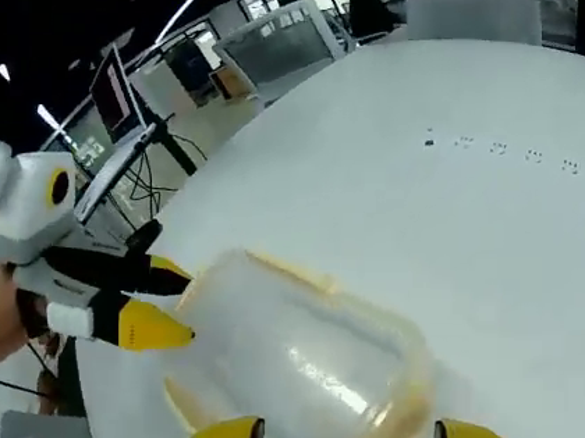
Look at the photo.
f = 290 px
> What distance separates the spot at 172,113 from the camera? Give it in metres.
About 4.967 metres
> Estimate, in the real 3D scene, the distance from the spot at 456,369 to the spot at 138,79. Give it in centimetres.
About 590.4 centimetres
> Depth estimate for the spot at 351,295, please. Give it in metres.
About 0.224 metres
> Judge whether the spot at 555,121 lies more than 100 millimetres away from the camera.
Yes
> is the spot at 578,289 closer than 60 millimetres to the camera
No
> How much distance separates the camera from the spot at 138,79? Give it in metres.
About 4.430 metres
